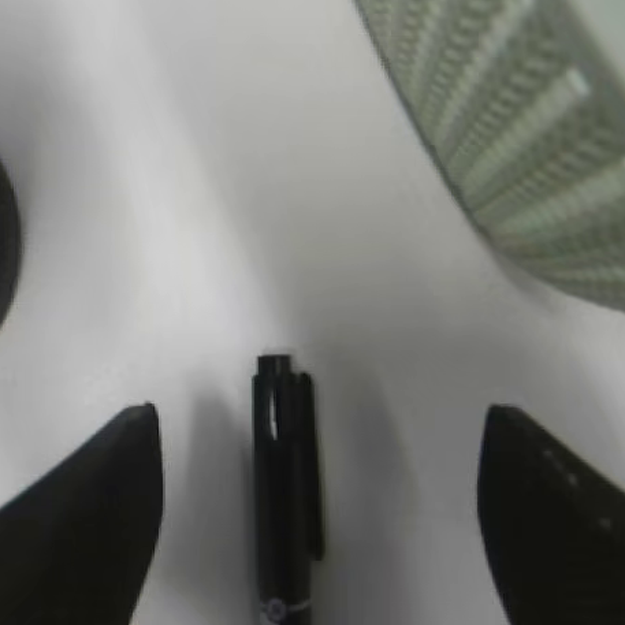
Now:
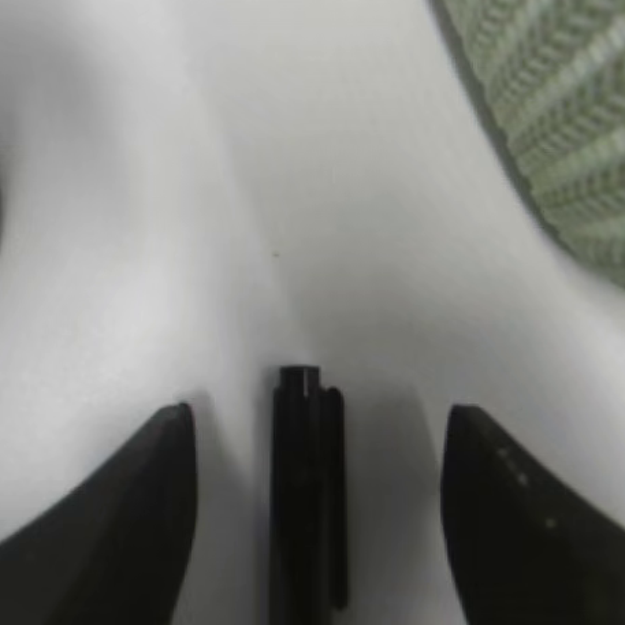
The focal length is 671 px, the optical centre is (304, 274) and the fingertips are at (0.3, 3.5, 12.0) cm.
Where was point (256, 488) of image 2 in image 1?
[242, 462]
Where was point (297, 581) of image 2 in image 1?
[277, 533]
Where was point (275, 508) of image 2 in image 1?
[257, 477]
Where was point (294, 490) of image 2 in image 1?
[272, 460]
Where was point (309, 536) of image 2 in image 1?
[286, 497]
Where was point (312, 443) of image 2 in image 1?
[285, 420]
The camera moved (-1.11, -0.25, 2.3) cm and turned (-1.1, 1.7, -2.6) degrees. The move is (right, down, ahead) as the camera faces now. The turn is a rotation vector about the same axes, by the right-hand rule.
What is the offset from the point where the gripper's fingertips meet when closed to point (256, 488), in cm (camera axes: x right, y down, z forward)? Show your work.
Match in image 1: (242, 462)
Lens distortion: small
With the camera's turn undone = (242, 462) rotated by (1.1, -1.7, 2.6) degrees = (214, 445)
Disparity in y = 445 - 488 = -43 px
Pixels from centre = 445 - 274 = 171 px
Depth = (focal length * move down - pixels from centre * move ahead) / disparity = (671 * (-0.25) - 171 * 2.3) / (-43) = (-167.75 - 393.3) / (-43) = -561.05 / (-43) = 13.0 cm
Right of the camera = (x - centre x) * depth / focal length = (256 - 304) * 13.0 / 671 = -0.9 cm
Down from the camera = (y - centre y) * depth / focal length = (488 - 274) * 13.0 / 671 = 4.1 cm
From the fingertips = (right, down, depth) - fingertips = (-0.9, 4.1, 13.0) - (0.3, 3.5, 12.0) = (-1.2, 0.6, 1.0) cm
Would closing now pinch that exact spot? maybe
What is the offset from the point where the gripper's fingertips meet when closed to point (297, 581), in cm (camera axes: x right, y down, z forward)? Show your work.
Match in image 1: (277, 533)
Lens distortion: small
With the camera's turn undone = (277, 533) rotated by (1.1, -1.7, 2.6) degrees = (246, 517)
Disparity in y = 517 - 581 = -64 px
Pixels from centre = 517 - 274 = 243 px
Depth = (focal length * move down - pixels from centre * move ahead) / disparity = (671 * (-0.25) - 243 * 2.3) / (-64) = (-167.75 - 558.9) / (-64) = -726.65 / (-64) = 11.4 cm
Right of the camera = (x - centre x) * depth / focal length = (297 - 304) * 11.4 / 671 = -0.1 cm
Down from the camera = (y - centre y) * depth / focal length = (581 - 274) * 11.4 / 671 = 5.2 cm
From the fingertips = (right, down, depth) - fingertips = (-0.1, 5.2, 11.4) - (0.3, 3.5, 12.0) = (-0.4, 1.7, -0.6) cm
Would closing now pinch that exact spot? maybe
